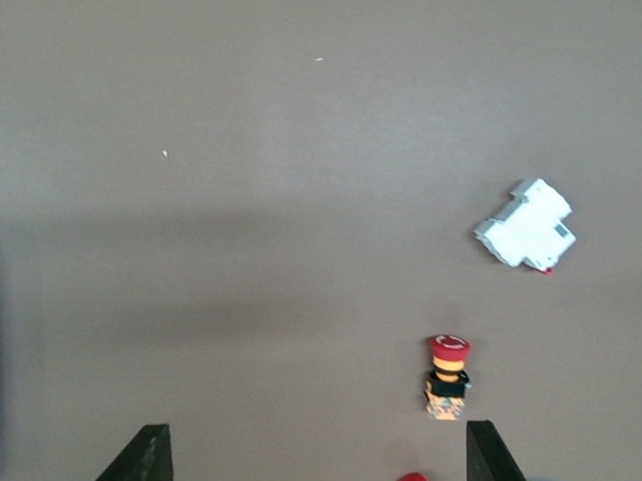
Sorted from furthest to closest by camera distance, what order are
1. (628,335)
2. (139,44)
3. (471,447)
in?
(628,335) → (139,44) → (471,447)

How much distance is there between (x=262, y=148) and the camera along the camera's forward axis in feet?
1.565

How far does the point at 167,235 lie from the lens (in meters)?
0.487

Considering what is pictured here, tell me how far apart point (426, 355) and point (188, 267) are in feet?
0.822

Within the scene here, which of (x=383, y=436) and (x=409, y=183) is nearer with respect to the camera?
(x=409, y=183)

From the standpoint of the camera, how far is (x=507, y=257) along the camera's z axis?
455mm

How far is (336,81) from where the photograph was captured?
1.540 ft

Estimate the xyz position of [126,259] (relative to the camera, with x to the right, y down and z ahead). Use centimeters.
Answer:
(-18.5, 1.9, 49.0)

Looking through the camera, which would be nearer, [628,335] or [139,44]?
[139,44]

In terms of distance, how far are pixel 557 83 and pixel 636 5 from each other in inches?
4.11

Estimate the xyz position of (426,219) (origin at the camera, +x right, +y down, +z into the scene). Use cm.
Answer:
(10.3, -2.0, 48.5)

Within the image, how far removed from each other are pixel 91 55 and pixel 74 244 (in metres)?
0.175

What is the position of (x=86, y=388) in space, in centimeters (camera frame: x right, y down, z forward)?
(-23.1, 14.6, 50.6)

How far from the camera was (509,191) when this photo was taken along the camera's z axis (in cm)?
48.2

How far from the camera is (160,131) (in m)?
0.476

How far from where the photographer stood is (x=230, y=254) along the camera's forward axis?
489mm

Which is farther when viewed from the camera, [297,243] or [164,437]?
[297,243]

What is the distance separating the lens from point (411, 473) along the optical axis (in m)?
0.517

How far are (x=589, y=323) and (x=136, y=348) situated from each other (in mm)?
457

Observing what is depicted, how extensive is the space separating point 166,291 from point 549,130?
1.319 ft

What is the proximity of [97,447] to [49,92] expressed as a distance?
1.139 feet

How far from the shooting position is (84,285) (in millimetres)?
493

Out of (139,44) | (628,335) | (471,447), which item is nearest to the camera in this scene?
(471,447)
